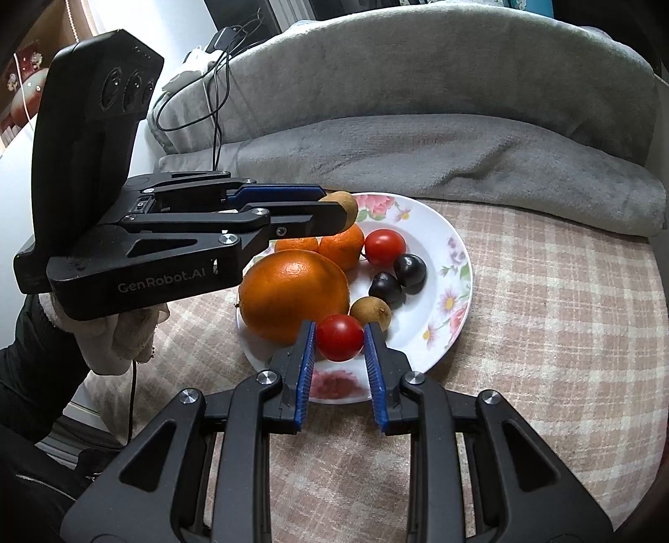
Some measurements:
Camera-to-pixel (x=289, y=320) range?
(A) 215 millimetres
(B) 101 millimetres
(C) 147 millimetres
C
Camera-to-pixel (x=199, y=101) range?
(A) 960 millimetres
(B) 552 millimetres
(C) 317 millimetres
C
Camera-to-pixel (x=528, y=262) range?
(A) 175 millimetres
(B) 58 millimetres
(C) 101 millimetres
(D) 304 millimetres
A
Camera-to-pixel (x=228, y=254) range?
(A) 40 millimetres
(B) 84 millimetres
B
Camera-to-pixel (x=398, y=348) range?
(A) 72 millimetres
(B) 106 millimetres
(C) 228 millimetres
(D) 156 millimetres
D
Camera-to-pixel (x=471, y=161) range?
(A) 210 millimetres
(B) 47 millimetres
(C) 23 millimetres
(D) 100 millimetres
A
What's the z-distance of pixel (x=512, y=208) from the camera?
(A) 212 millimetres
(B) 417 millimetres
A
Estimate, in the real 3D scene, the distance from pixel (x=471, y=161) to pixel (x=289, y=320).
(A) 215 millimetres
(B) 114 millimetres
A
